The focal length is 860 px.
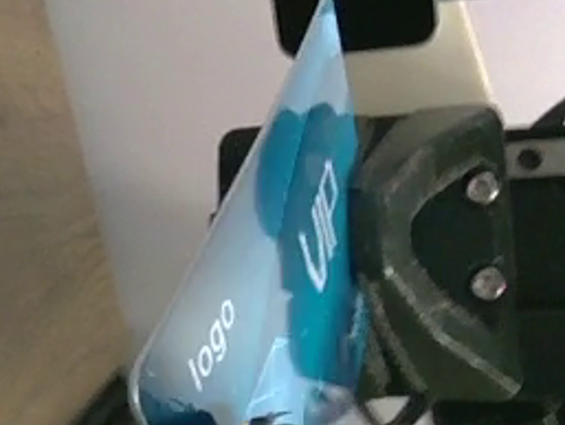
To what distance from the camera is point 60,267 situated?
0.58 metres

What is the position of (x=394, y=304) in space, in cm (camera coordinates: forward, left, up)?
(15.4, -1.9, -1.6)

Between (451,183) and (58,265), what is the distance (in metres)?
0.44

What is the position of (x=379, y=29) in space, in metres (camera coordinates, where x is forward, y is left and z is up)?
(0.216, -0.024, 0.045)

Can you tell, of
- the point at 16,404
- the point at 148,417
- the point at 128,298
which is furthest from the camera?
the point at 128,298

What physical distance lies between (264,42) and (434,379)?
58.1cm

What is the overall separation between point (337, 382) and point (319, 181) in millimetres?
33

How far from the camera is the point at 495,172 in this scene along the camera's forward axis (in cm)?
19.3

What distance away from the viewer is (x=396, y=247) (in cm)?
14.7

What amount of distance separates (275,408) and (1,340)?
378 millimetres

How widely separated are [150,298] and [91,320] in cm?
12.4

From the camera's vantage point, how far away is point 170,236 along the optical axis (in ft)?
2.44

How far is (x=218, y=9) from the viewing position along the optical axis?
2.398 feet

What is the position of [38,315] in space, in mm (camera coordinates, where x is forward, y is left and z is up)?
(528, 152, -64)

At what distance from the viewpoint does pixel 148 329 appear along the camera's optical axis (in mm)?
743

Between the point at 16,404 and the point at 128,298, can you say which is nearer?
the point at 16,404

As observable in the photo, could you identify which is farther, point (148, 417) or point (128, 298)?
point (128, 298)

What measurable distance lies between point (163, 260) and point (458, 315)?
589mm

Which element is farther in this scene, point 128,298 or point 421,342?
point 128,298

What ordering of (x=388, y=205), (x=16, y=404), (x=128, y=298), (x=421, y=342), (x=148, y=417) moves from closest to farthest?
(x=148, y=417)
(x=388, y=205)
(x=421, y=342)
(x=16, y=404)
(x=128, y=298)

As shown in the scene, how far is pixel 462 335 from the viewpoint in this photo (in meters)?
0.17

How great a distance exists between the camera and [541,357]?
20.9 centimetres

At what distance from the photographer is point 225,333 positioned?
0.11 meters
